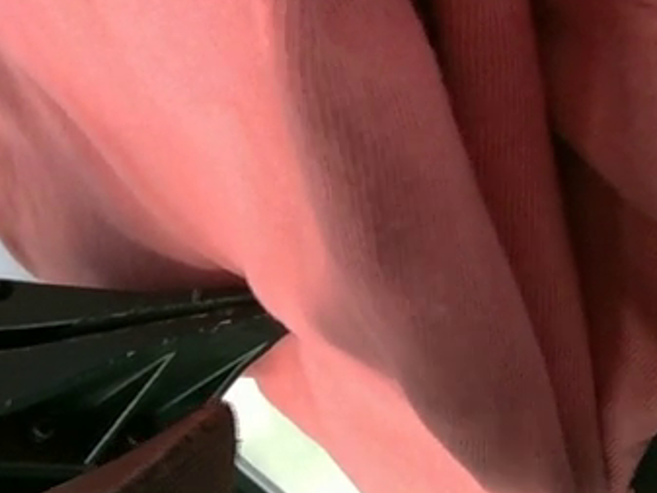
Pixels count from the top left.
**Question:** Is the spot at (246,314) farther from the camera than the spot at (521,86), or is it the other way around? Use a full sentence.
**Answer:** Of the spot at (246,314) and the spot at (521,86), the more remote from the camera is the spot at (246,314).

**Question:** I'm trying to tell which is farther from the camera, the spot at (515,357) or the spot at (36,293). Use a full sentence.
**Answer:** Out of the spot at (515,357) and the spot at (36,293), the one further from the camera is the spot at (36,293).

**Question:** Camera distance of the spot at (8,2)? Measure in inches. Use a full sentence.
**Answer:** The z-distance from the camera to the spot at (8,2) is 5.5 in.

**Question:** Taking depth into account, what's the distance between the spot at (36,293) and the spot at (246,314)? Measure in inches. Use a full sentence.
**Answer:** The actual distance between the spot at (36,293) and the spot at (246,314) is close to 2.2 in.

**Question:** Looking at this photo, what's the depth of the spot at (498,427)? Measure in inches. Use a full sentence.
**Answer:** The distance between the lens and the spot at (498,427) is 3.7 in.

